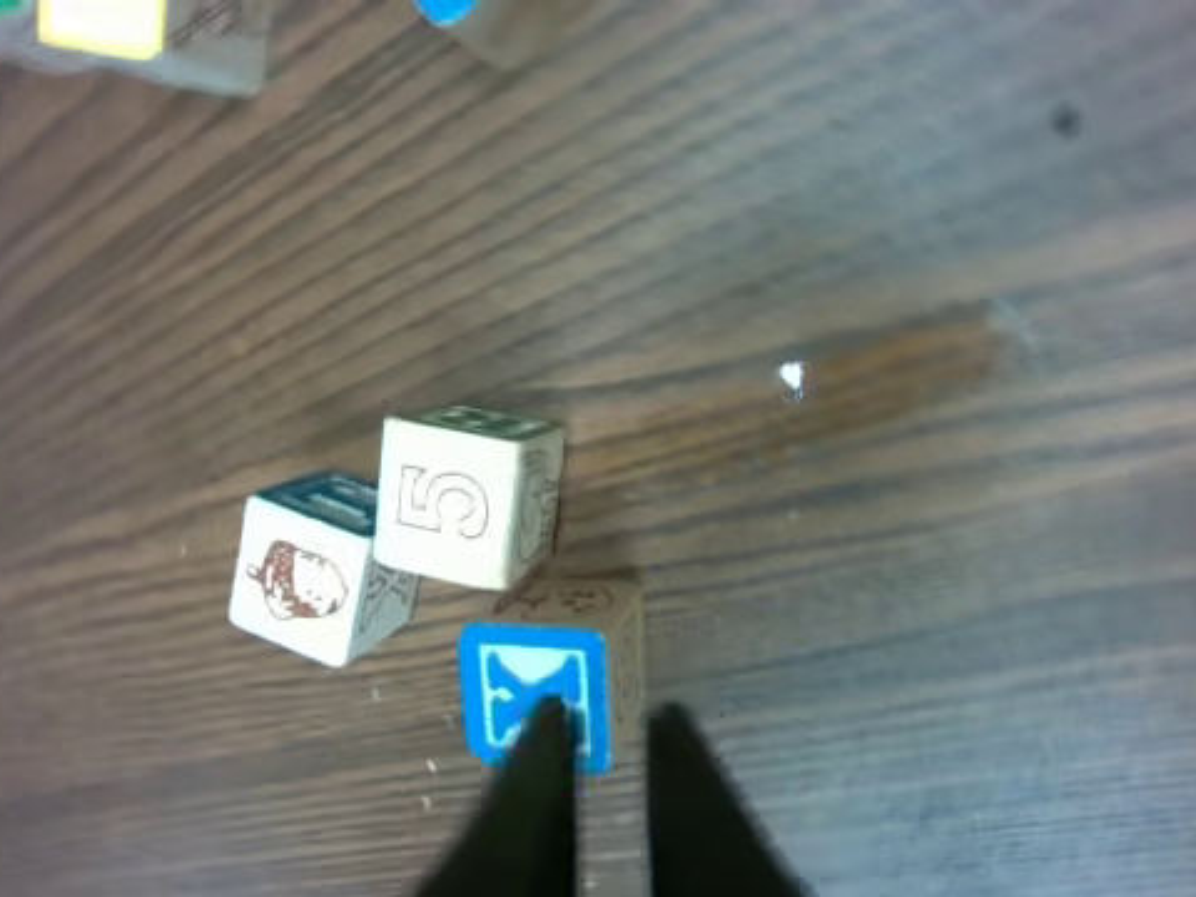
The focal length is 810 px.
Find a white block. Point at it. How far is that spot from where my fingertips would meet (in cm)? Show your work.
Where the fingertips would meet: at (631, 741), depth ≈ 9.5 cm
White block: at (467, 504), depth ≈ 15.8 cm
Ahead = object depth - fingertip depth = 15.8 - 9.5 = 6.3 cm
Right of the fingertips ≈ -3.2 cm
Down from the fingertips ≈ -2.3 cm
Total distance = √(ahead² + right² + down²) = √(6.3² + (-3.2)² + (-2.3)²) = 7.4 cm
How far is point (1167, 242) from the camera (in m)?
0.148
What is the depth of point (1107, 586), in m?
0.159
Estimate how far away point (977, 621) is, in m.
0.167
